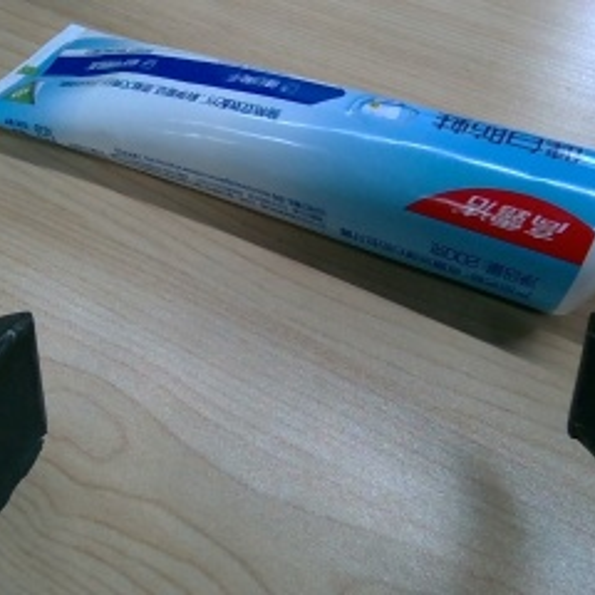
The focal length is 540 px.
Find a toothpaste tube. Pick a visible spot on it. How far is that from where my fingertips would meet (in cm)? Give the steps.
Where the fingertips would meet: pixel (298, 338), depth ≈ 11.2 cm
Toothpaste tube: pixel (328, 174), depth ≈ 12.9 cm
Ahead = object depth - fingertip depth = 12.9 - 11.2 = 1.7 cm
Right of the fingertips ≈ 0.9 cm
Down from the fingertips ≈ -3.8 cm
Distance = √(ahead² + right² + down²) = √(1.7² + 0.9² + (-3.8)²) = 4.3 cm
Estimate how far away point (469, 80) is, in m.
0.190
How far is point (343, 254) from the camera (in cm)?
14.8
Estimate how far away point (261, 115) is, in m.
0.135
